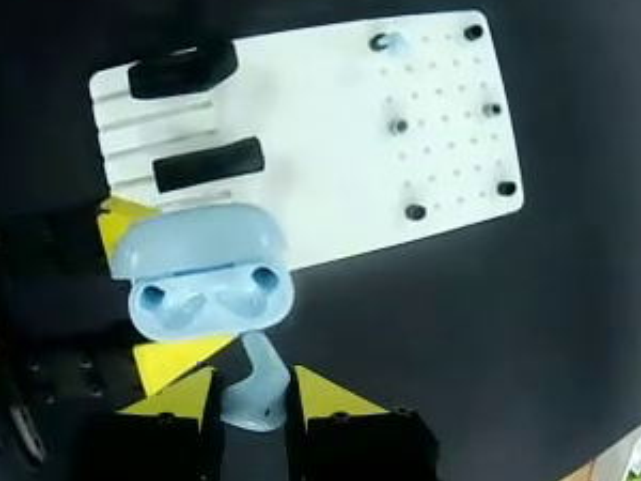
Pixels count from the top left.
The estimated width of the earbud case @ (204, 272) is 4.4 cm.
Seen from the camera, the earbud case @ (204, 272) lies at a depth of 11.7 cm.
